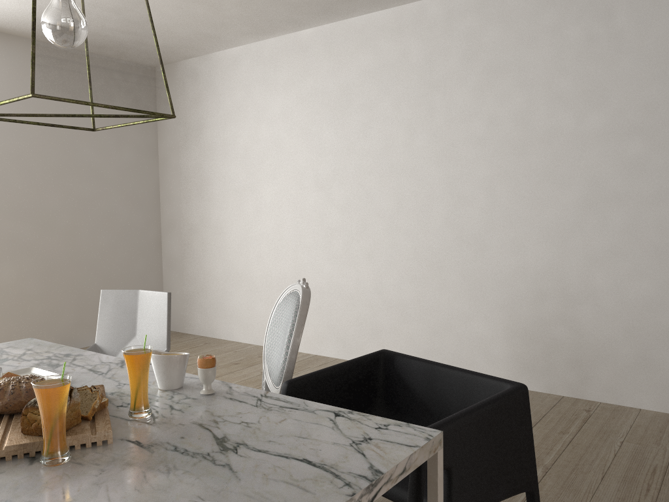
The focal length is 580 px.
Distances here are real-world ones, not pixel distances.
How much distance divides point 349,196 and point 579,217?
1.52 m

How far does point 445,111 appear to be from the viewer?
3.58 m

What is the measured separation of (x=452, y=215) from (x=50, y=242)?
304 centimetres

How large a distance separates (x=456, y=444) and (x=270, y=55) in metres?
3.67

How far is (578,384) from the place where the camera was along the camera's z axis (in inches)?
127

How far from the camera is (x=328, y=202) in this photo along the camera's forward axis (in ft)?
13.6

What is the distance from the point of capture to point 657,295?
9.74 ft

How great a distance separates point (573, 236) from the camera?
319cm

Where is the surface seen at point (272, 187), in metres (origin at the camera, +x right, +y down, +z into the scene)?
(-0.47, -0.49, 4.46)

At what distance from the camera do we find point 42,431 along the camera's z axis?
1.11 metres

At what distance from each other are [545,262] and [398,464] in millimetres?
2462

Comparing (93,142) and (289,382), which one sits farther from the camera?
(93,142)

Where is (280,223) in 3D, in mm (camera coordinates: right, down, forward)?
(-412, -212, 4433)

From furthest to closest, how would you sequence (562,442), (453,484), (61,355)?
(562,442) → (61,355) → (453,484)

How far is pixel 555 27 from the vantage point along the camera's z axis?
318cm

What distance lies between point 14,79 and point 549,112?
3686 mm

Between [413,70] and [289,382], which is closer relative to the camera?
[289,382]

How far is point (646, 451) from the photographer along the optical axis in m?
2.52

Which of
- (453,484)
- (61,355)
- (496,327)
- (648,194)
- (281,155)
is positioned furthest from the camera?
(281,155)

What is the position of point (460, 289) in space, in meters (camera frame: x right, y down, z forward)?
(0.79, 0.24, 3.60)

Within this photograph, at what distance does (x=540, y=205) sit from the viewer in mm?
3285

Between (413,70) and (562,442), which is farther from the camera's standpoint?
(413,70)

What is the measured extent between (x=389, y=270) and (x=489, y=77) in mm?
1363
